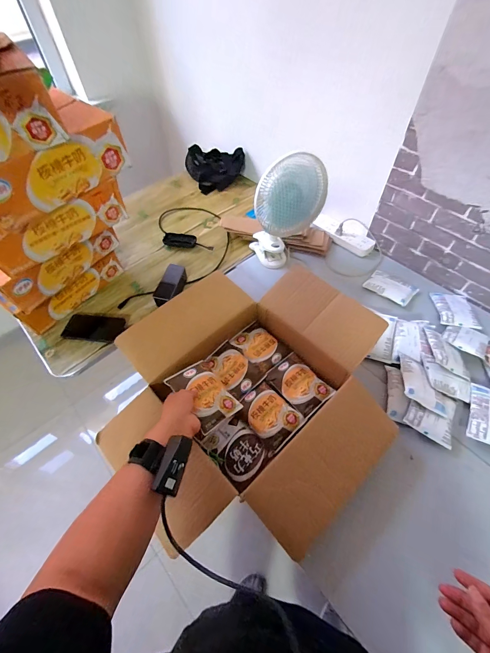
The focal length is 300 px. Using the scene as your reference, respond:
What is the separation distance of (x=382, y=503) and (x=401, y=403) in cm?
20.5

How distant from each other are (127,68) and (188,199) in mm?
649

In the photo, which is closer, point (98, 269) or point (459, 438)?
point (459, 438)

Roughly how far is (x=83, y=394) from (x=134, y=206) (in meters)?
1.023

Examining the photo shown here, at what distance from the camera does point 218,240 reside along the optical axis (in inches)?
39.77

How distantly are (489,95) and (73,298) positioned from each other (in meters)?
1.093

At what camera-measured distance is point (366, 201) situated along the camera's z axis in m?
1.052

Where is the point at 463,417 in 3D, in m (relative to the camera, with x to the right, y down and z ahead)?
(0.471, 0.197, 0.643)

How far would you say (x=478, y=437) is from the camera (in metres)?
0.603

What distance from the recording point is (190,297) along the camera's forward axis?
650mm

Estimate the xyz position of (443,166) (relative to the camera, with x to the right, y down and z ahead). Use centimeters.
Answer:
(48.3, -38.8, 72.4)

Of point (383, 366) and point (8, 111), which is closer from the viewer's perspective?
point (8, 111)

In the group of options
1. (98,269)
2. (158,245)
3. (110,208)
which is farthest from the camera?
(158,245)

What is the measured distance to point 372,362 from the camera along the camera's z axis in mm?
731

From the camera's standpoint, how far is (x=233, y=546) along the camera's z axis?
1.142m

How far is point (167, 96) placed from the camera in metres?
1.301

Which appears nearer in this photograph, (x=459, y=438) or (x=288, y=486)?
(x=288, y=486)

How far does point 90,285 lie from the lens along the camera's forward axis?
86.9 centimetres

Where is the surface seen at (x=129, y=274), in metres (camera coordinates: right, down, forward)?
(-0.370, -0.166, 0.953)

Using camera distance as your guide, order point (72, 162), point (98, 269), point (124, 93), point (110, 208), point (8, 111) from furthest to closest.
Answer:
point (124, 93) > point (98, 269) > point (110, 208) > point (72, 162) > point (8, 111)

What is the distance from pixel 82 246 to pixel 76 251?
2.0cm

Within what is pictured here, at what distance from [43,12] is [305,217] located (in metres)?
1.209

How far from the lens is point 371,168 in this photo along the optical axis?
3.355 ft
